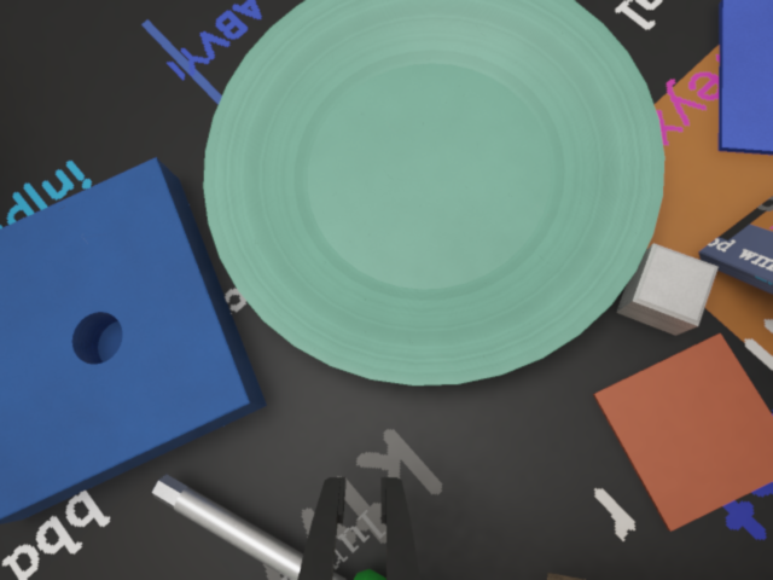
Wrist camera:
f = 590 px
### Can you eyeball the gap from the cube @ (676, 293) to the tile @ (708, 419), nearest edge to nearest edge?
6 mm

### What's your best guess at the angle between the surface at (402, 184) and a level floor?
0 degrees

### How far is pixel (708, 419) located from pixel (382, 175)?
151 mm

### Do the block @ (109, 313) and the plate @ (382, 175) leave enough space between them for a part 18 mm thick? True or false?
false

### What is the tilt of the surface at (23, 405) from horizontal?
0 degrees

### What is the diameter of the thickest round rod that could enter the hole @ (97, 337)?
20 mm

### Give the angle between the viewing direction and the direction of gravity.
15 degrees

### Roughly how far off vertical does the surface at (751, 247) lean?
46 degrees

